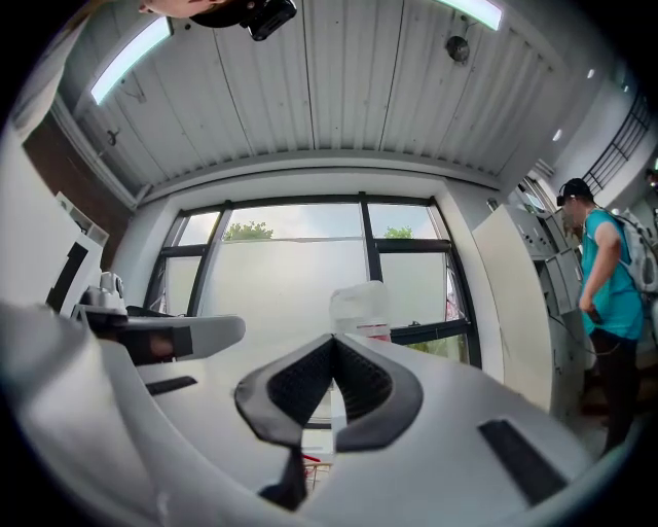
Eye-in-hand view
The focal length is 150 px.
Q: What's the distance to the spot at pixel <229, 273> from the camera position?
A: About 1.35 m.
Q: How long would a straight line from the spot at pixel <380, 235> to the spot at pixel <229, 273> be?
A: About 1.57 m.
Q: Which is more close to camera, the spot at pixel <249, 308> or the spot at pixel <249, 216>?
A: The spot at pixel <249, 308>.
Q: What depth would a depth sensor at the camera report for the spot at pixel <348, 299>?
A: About 0.61 m.
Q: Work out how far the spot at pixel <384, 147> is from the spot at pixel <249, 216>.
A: About 1.71 m.
